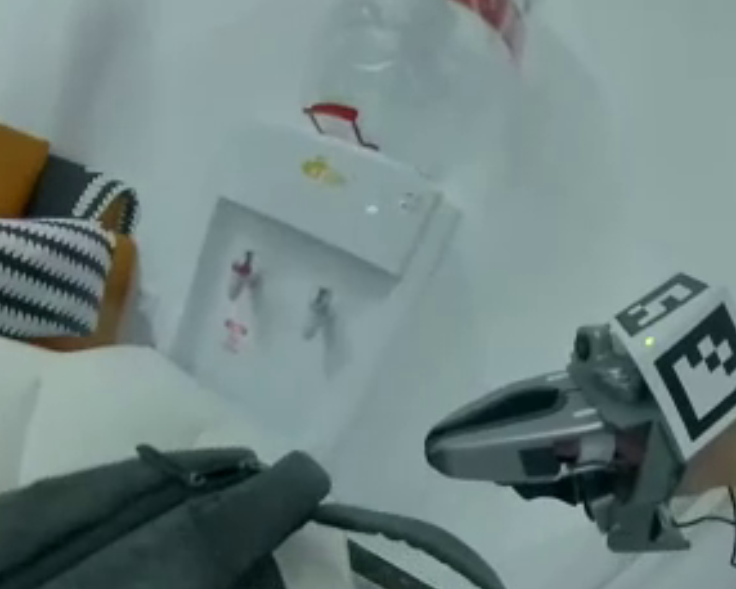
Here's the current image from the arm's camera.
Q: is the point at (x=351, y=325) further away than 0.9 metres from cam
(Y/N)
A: N.
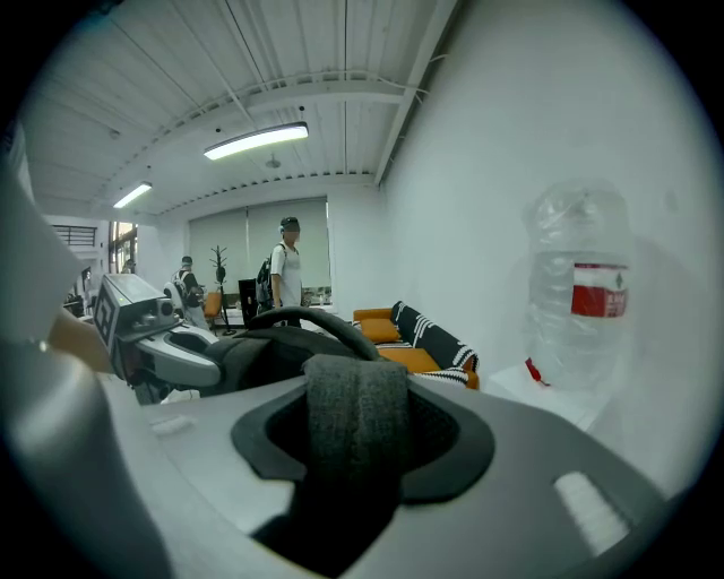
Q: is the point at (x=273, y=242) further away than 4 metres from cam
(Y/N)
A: N.
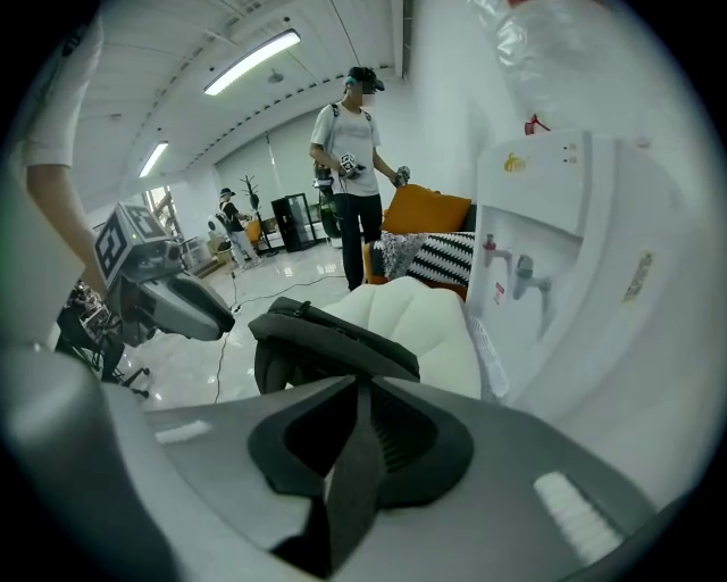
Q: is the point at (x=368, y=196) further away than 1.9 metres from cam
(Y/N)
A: N.
